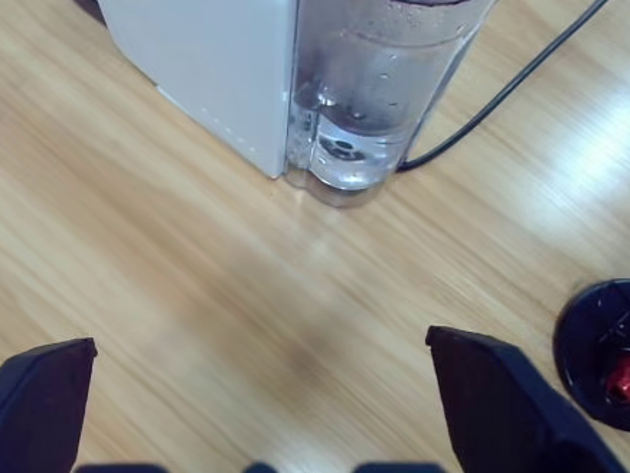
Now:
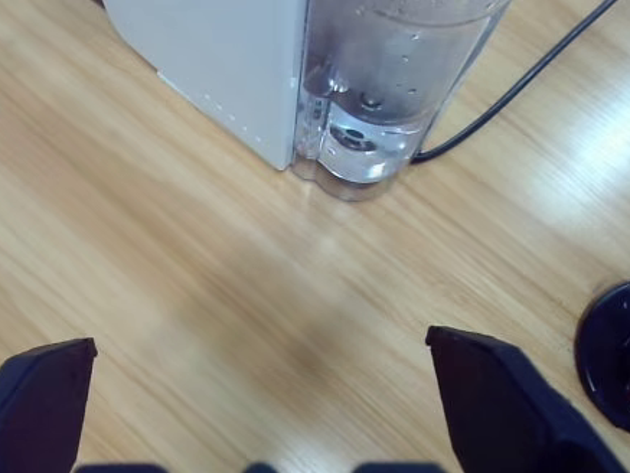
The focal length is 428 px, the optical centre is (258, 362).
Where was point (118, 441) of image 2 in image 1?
[122, 439]
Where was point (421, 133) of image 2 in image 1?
[405, 143]
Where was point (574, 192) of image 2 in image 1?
[551, 198]
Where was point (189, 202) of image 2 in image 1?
[187, 209]
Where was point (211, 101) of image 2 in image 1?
[207, 114]
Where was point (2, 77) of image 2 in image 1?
[8, 90]
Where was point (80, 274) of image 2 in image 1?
[83, 277]
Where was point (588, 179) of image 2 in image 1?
[565, 185]
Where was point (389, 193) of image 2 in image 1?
[377, 200]
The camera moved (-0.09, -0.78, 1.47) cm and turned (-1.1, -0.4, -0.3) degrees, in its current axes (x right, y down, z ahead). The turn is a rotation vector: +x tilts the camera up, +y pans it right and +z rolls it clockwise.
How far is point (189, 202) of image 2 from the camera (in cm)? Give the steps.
Match in image 1: (187, 209)
Lens distortion: small
Without the rotation = (187, 209) rotated by (1.1, 0.4, 0.3) degrees = (190, 199)
Shift in y = 199 − 202 = -3 px, too small to triangulate
Estimated depth ≈ 31.0 cm
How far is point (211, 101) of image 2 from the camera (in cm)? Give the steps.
Match in image 1: (207, 114)
Lens distortion: small
Without the rotation = (207, 114) rotated by (1.1, 0.4, 0.3) degrees = (211, 103)
Shift in y = 103 − 101 = 2 px, too small to triangulate
Estimated depth ≈ 29.7 cm
